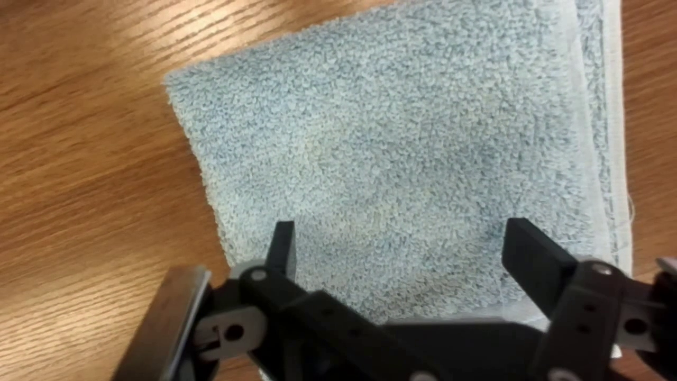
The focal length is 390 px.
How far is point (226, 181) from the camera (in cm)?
18.5
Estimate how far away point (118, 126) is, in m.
0.188
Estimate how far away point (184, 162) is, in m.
0.191
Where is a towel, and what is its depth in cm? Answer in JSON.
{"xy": [389, 128], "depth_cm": 17.7}
